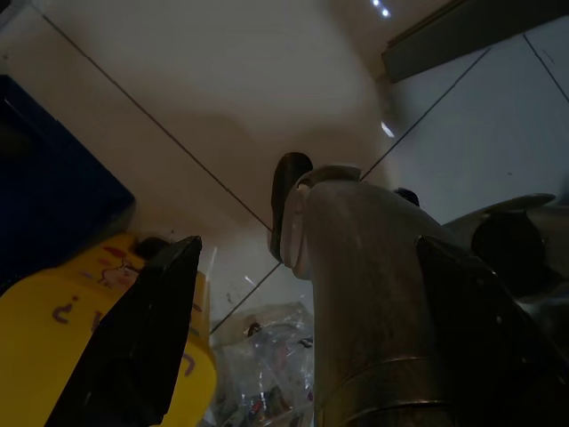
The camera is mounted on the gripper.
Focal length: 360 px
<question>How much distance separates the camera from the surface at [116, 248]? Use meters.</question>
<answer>That's 0.529 m.</answer>
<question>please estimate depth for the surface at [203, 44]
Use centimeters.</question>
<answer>Somewhere near 59.9 cm.</answer>
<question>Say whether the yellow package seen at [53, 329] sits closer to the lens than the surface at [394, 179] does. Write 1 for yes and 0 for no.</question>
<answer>1</answer>
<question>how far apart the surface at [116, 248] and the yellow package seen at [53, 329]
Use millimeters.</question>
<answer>Somewhere around 203 mm.</answer>
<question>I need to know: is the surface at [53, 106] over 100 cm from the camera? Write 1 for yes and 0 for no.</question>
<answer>0</answer>
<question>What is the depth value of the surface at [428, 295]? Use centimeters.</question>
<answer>It's 10.2 cm away.</answer>
